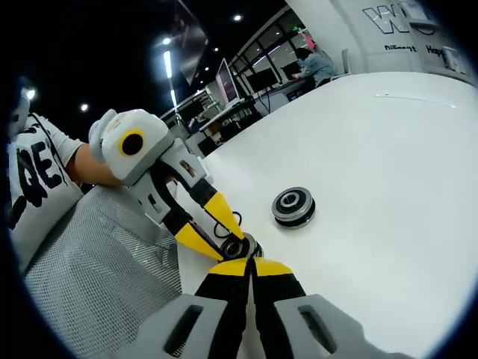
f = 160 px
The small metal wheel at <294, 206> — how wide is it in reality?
40 millimeters.

